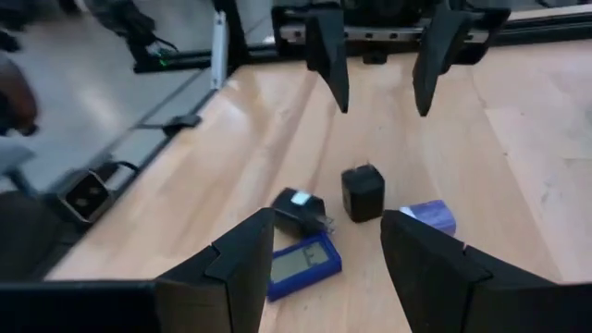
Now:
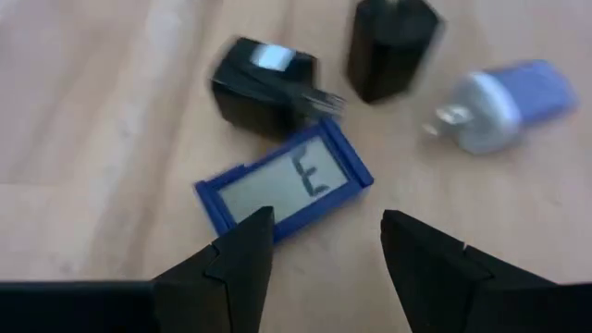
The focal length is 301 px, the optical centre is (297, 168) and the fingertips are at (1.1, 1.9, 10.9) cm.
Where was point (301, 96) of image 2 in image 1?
[313, 218]
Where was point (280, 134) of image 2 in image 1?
[302, 237]
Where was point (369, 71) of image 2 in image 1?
[351, 207]
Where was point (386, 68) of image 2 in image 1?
[357, 205]
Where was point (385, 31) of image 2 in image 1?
[354, 187]
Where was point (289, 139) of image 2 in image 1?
[305, 240]
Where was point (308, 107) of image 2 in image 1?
[316, 224]
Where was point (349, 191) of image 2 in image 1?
[329, 264]
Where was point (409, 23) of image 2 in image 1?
[367, 182]
